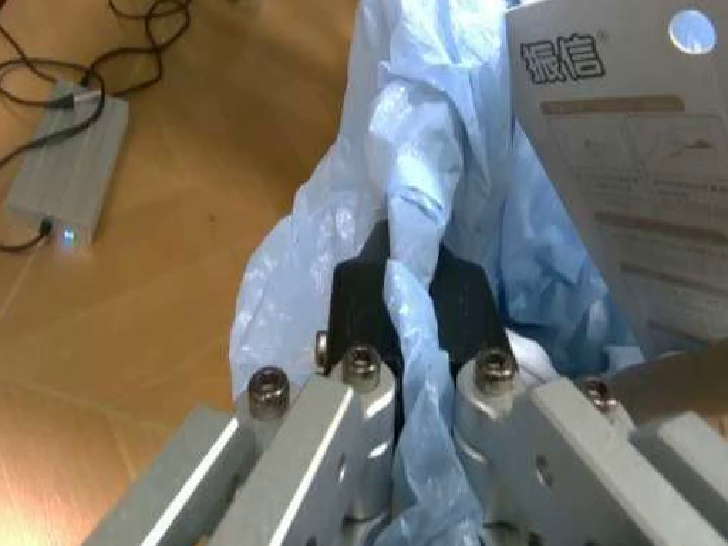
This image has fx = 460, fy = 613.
1. which one closer to camera, point [333, 120] or point [138, 269]?
point [138, 269]
2. Where along the depth axis is point [6, 235], counting from the camera?
about 0.780 metres
3. Is point [104, 471] farther from the camera than point [132, 292]? Answer yes or no.
no
